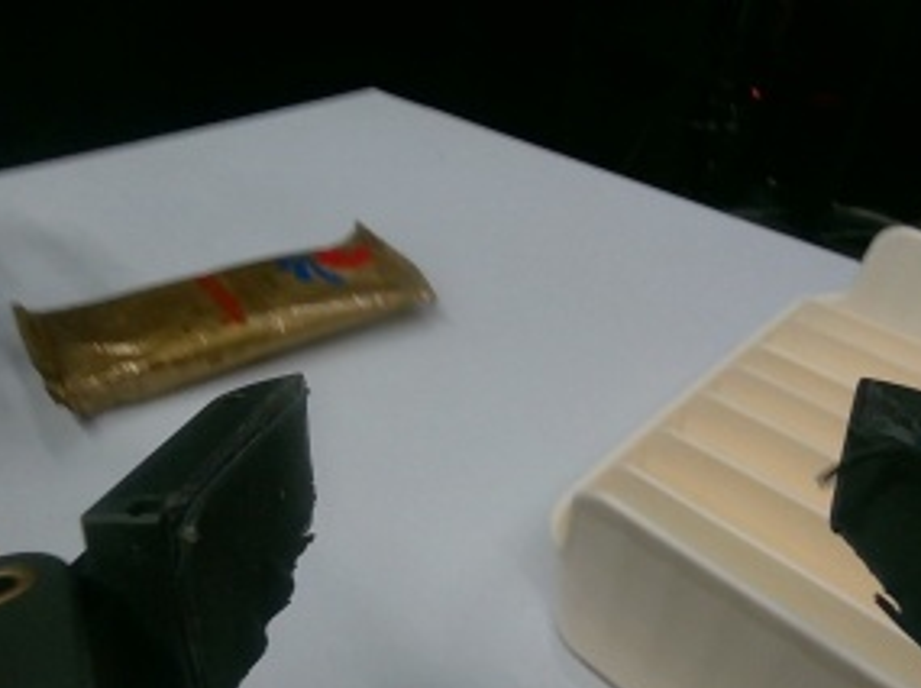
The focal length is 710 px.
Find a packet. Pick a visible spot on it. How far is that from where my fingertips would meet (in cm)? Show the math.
Where the fingertips would meet: pixel (558, 427), depth: about 11.2 cm
Packet: pixel (130, 347), depth: about 32.9 cm
Forward = object depth - fingertip depth = 32.9 - 11.2 = 21.7 cm
Right of the fingertips: about -18.4 cm
Down from the fingertips: about -2.5 cm
Distance = sqrt(forward^2 + right^2 + down^2) = sqrt(21.7^2 + (-18.4)^2 + (-2.5)^2) = 28.6 cm
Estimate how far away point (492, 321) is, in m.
0.404
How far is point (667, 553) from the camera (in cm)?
16.9
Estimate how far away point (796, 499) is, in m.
0.226
